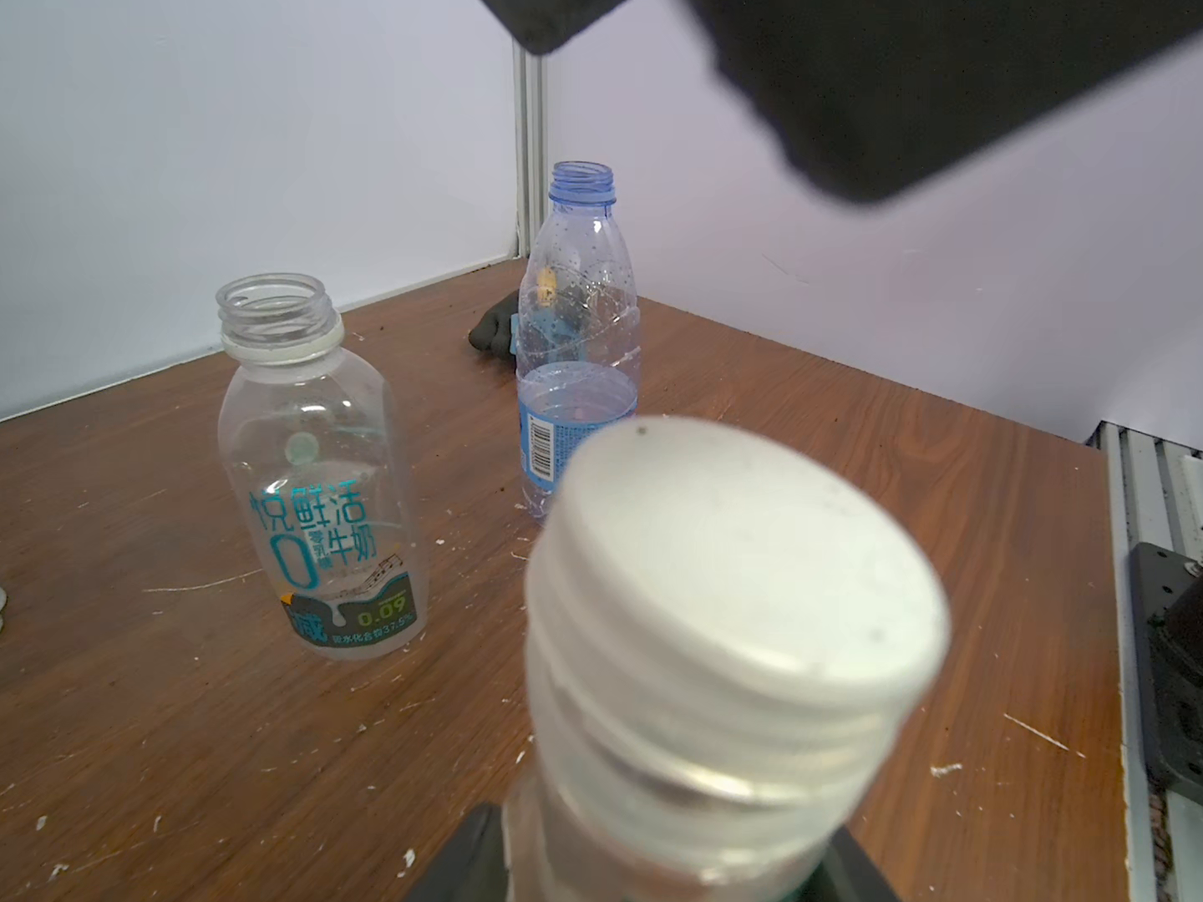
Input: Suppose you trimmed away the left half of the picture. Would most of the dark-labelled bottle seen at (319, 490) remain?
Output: no
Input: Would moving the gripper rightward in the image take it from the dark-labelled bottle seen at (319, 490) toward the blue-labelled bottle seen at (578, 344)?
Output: yes
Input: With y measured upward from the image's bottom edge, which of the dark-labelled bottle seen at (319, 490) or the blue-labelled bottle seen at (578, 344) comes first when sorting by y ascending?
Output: the dark-labelled bottle
